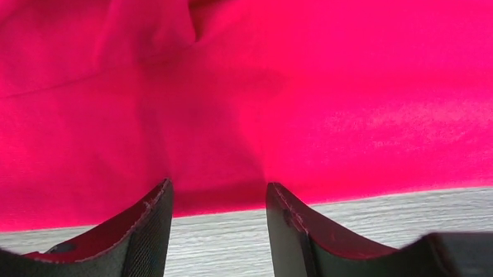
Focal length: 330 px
Hey, is the hand aimed at the magenta cloth at <236, 90> to within about 2 cm?
No
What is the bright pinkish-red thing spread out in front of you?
It is a piece of cloth.
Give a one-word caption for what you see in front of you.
Fabric
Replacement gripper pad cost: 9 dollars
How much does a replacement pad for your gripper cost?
A replacement gripper pad costs 9 dollars.
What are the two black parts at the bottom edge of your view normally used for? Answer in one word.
Gripping
